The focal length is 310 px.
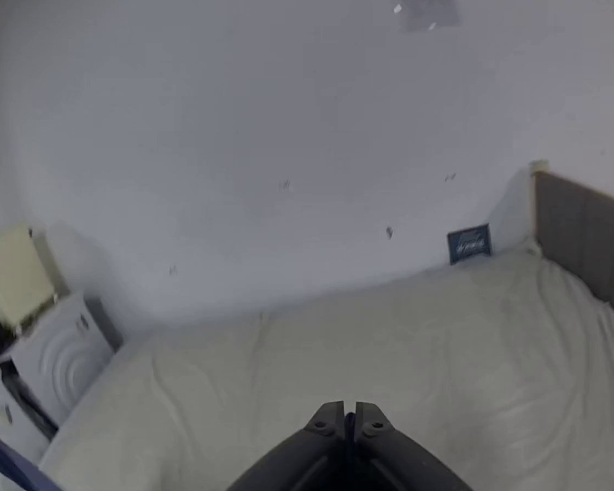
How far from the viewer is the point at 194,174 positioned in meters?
1.21

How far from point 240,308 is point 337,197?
0.67 meters

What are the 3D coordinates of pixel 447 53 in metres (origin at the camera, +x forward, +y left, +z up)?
(0.895, -0.465, 0.696)

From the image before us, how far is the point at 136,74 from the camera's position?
3.566ft

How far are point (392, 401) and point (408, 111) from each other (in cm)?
92.7

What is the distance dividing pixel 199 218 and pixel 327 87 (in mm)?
719

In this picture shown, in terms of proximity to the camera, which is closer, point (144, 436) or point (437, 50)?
point (144, 436)

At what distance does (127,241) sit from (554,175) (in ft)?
5.87

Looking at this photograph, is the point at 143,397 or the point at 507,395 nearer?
the point at 507,395

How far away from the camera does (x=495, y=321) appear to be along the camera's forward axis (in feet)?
2.35

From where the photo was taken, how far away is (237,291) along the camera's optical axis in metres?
1.36

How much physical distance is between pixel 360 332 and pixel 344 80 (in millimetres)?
853

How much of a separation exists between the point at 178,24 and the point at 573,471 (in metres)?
1.75

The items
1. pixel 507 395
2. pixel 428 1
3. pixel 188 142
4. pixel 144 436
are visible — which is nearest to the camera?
pixel 507 395

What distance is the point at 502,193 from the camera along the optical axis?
102.8 cm

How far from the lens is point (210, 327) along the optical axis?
50.08 inches

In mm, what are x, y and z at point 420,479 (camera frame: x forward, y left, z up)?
(55, -25, -55)

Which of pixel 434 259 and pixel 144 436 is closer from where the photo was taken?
pixel 144 436

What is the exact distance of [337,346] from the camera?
2.913 feet

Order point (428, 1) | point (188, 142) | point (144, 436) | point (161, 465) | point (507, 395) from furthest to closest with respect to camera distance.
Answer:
point (188, 142) > point (428, 1) > point (144, 436) > point (161, 465) > point (507, 395)

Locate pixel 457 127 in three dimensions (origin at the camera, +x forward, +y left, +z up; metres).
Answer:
(0.983, -0.525, 0.441)

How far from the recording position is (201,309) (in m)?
1.43

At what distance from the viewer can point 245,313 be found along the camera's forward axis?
4.267ft
